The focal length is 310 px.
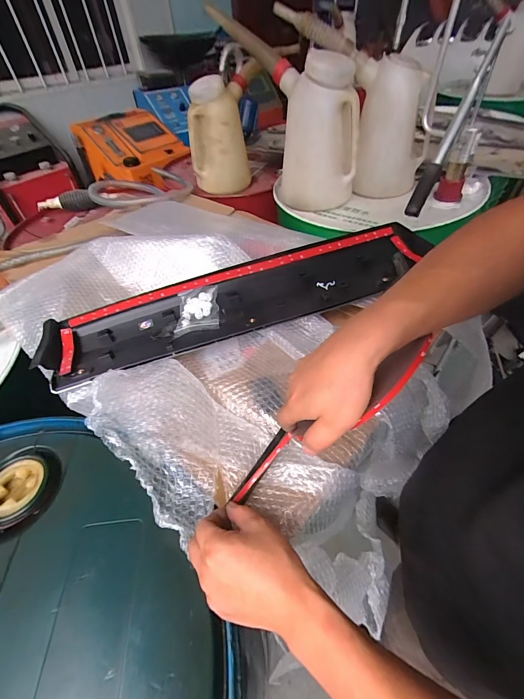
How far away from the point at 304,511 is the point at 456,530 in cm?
15.1

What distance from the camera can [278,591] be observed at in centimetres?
24.6

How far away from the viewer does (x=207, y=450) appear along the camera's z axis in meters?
0.402

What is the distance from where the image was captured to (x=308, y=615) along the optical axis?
0.765ft

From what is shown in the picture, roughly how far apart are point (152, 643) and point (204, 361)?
1.140 ft

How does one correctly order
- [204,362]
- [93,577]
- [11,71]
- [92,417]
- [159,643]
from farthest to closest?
[11,71] → [204,362] → [92,417] → [93,577] → [159,643]

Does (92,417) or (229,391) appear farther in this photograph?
(229,391)

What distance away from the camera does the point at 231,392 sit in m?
0.467

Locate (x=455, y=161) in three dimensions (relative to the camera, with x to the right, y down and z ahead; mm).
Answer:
(447, -435, 713)

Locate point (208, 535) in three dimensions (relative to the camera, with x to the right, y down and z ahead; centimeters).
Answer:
(-4.9, 17.1, 28.4)

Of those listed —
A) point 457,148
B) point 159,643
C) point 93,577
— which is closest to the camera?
point 159,643

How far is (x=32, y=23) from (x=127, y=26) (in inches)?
21.68

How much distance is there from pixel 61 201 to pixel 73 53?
4.774 feet

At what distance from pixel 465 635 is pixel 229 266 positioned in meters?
0.607

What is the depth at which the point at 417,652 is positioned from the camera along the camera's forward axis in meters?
0.409

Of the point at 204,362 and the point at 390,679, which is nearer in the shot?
the point at 390,679

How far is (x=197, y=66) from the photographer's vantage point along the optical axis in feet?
7.099

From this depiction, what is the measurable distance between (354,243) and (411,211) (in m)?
0.138

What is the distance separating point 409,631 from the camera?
1.382 ft

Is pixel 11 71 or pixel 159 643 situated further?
pixel 11 71

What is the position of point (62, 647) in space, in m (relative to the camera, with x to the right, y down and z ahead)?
(-0.186, 0.279, 0.288)

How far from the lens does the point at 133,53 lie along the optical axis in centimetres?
189.4

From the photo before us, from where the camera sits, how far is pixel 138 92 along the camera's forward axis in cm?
189.6
